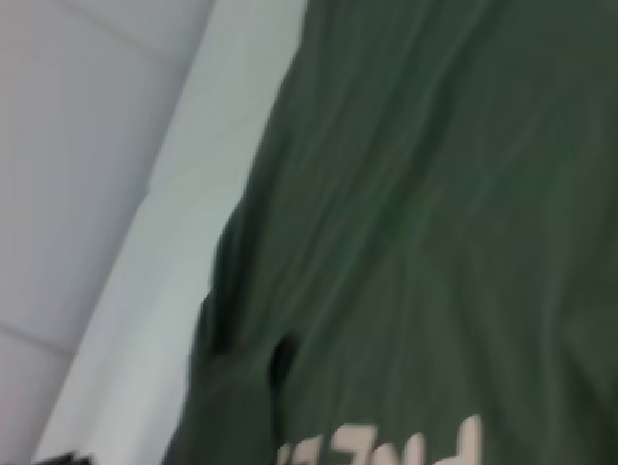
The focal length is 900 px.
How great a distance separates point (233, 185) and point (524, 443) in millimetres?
495

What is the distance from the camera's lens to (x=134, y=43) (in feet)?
3.77

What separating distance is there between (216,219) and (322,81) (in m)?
0.17

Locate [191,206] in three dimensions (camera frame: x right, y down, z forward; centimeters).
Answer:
(-11.0, -2.4, 85.8)

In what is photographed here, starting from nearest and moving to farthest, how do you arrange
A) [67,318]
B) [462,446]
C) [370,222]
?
[462,446]
[370,222]
[67,318]

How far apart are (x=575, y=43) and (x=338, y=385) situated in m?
0.20

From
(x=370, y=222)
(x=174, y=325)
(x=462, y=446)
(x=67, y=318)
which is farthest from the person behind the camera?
(x=67, y=318)

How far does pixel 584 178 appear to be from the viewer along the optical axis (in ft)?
1.16

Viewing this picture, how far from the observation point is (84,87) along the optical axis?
1103 mm

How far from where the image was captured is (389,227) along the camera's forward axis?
47.8 cm

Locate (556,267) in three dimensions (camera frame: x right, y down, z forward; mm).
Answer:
(96, 14, 343)

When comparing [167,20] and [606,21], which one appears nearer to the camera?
[606,21]

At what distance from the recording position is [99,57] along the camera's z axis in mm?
1120

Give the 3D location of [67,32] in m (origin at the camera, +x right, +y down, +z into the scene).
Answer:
(-0.285, -0.238, 1.106)

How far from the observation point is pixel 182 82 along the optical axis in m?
1.17

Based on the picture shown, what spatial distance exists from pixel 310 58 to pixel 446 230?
324 millimetres

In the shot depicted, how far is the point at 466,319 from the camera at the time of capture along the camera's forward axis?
0.38 m

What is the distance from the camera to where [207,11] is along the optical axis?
121.1 cm

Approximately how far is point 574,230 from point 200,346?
0.34 metres

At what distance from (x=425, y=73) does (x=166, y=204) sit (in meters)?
0.48

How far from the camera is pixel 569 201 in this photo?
1.162 ft

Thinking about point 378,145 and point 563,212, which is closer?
point 563,212

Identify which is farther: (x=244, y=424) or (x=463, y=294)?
(x=244, y=424)
